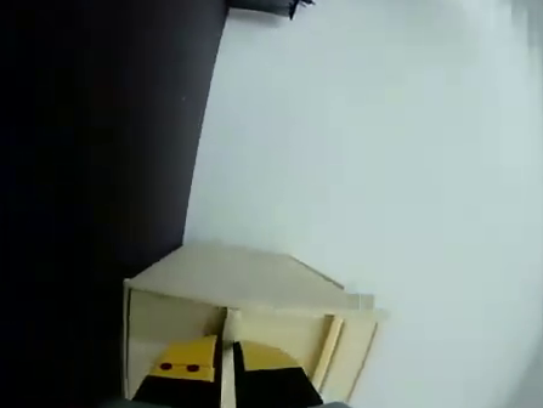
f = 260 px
straight-line distance the point at [271, 80] to the point at [356, 174] (cm) = 14
camera range to the point at [271, 80] (cm) = 26
d(the point at [414, 233], the point at [310, 113]) (cm) = 19
lens-to-point at [356, 174] distance (cm) = 28
straight-line distance the point at [399, 319] to the point at [345, 170] (cm) = 20
sensor-to-point at [331, 69] distance (cm) = 28
camera range to the point at [345, 170] (cm) = 27
